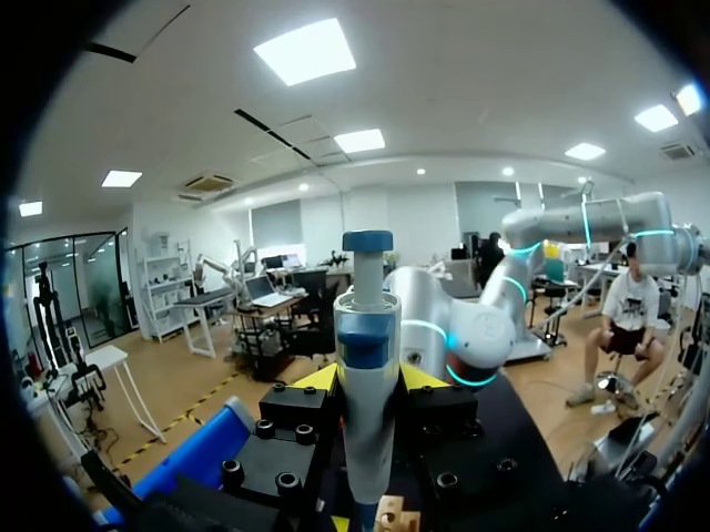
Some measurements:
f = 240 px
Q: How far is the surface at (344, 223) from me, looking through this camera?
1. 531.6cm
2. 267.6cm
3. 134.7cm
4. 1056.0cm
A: 1
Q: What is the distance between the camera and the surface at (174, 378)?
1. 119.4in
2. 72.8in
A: 2
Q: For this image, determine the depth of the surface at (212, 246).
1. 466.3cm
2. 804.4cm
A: 1
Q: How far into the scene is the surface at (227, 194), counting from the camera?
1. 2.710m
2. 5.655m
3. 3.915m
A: 3
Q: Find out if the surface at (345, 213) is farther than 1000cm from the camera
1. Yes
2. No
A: 2
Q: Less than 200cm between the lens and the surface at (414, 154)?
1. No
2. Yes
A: 1
